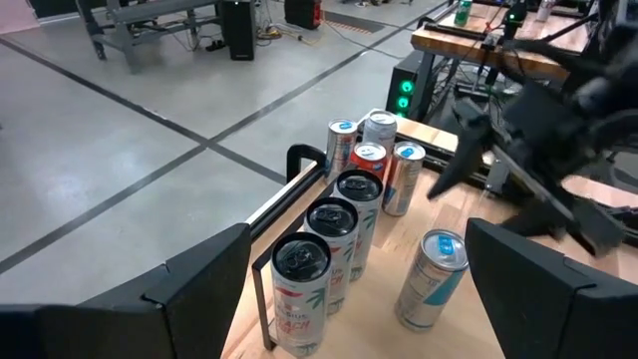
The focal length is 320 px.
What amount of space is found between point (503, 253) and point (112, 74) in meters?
3.626

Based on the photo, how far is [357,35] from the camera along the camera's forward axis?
435.6 cm

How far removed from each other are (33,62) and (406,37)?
4.226 meters

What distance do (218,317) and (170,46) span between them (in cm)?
414.4

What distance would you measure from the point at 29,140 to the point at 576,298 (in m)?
2.884

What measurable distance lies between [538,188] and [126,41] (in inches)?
137.15

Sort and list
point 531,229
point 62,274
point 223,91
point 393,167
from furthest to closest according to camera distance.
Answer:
point 223,91 > point 62,274 > point 393,167 > point 531,229

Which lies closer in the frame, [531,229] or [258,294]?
[531,229]

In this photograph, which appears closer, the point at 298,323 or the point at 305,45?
the point at 298,323

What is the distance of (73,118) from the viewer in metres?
2.360

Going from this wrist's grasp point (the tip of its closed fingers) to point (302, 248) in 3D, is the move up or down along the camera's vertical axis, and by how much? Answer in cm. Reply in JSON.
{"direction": "down", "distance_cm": 4.3}

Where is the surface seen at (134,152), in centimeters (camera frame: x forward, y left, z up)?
(210.4, 122.6, 19.6)

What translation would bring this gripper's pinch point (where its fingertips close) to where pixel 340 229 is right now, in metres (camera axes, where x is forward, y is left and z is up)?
(0.214, -0.009, -0.029)

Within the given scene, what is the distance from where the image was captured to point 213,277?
3.11 inches

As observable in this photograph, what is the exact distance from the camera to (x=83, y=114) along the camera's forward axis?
95.14 inches

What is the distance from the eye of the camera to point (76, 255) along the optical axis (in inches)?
58.43

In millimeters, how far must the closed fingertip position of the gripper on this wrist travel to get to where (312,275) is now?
183

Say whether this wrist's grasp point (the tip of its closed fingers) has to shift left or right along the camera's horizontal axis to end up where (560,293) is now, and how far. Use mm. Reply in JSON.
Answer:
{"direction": "right", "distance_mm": 40}

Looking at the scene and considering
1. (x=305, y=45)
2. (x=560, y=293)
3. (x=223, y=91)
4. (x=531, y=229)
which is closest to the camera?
(x=560, y=293)

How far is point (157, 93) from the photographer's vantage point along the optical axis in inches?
108.25

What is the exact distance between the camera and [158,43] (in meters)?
3.601

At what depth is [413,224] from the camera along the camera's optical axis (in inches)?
23.76

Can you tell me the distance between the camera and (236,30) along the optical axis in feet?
10.745

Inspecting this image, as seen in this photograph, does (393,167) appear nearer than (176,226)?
Yes

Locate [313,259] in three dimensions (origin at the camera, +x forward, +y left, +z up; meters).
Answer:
(0.293, 0.007, -0.070)

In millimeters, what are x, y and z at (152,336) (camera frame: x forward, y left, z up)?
(56, 30, -27)

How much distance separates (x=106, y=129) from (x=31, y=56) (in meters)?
1.774
